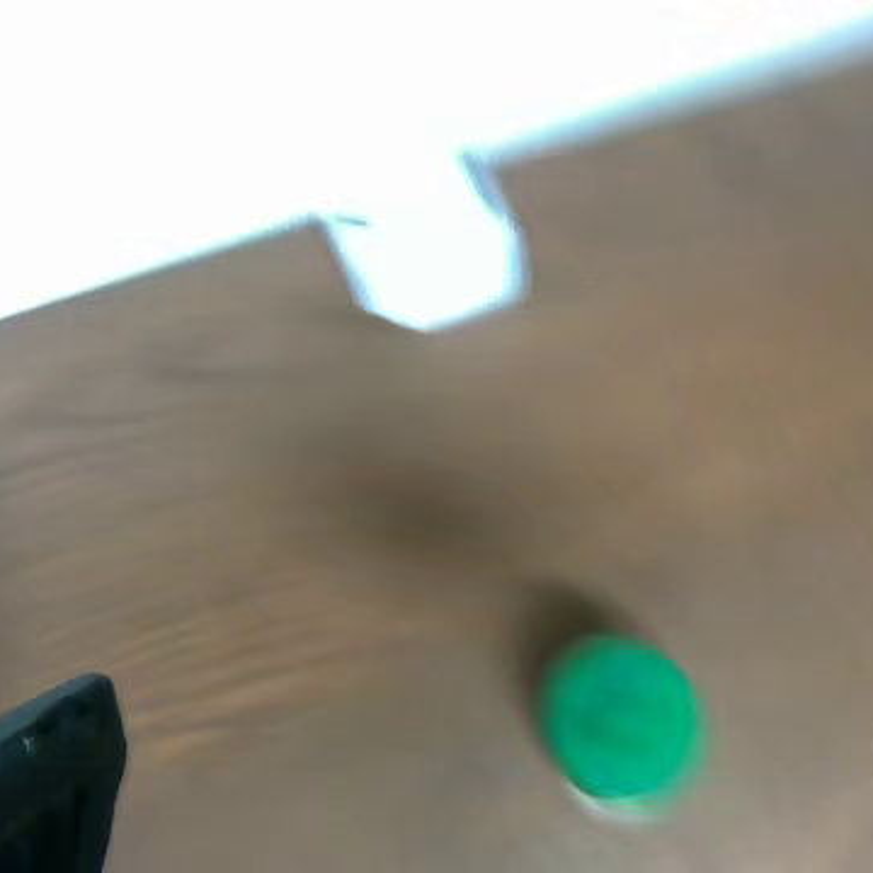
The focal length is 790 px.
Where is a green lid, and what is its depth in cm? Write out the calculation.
Position in the image: (622, 719)
Endpoints: (623, 636), (623, 799)
Apparent size = 799 - 636 = 163 px
Physical size ≈ 7.6 cm
Depth = focal length * physical size / apparent size = 790 * 7.6 / 163 = 36.8 cm
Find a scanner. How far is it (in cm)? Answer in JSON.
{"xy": [425, 255], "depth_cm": 50.0}
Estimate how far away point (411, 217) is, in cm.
50.7
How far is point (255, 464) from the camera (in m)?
0.500
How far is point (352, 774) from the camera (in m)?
0.405
